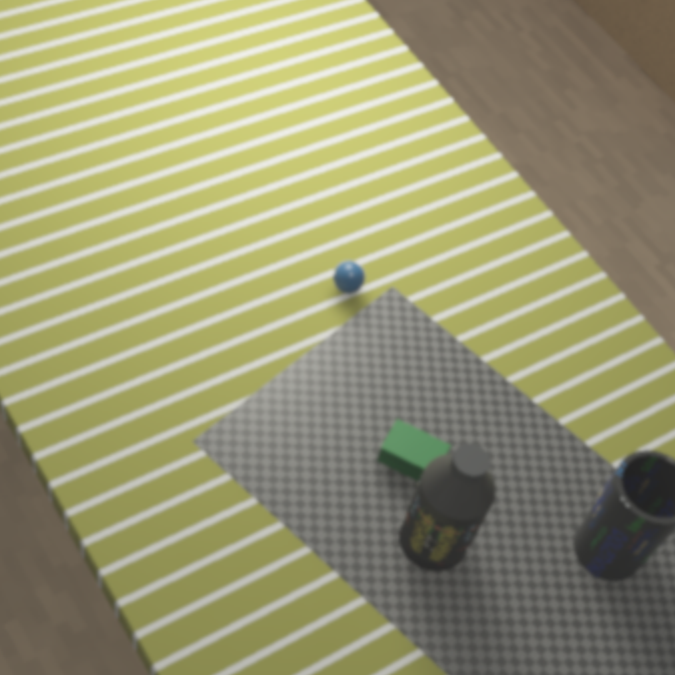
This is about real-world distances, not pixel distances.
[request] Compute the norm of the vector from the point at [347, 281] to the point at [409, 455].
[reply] Around 20.5 cm.
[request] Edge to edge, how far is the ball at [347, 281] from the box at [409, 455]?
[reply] Around 16.0 cm.
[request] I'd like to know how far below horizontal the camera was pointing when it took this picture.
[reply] Around 52°.
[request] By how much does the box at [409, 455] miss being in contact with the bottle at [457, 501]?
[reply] Around 2.2 cm.
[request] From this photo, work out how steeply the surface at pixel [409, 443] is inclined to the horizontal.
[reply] Around 0°.
